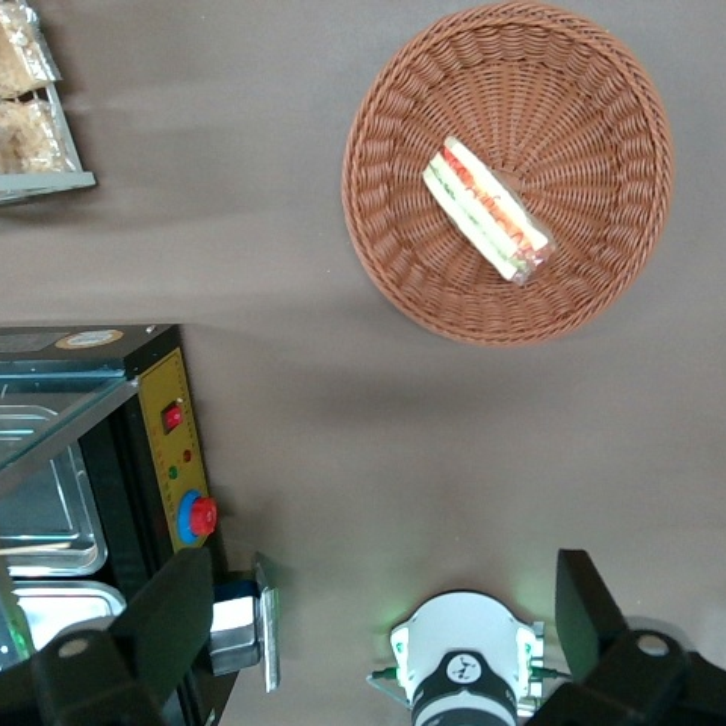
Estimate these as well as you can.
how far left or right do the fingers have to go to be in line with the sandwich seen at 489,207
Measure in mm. Probably 62 millimeters to the right.
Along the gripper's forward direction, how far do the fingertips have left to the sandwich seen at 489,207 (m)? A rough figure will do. Approximately 0.36 meters.
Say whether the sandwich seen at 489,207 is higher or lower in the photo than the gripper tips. In the photo, the sandwich seen at 489,207 appears higher than the gripper tips.
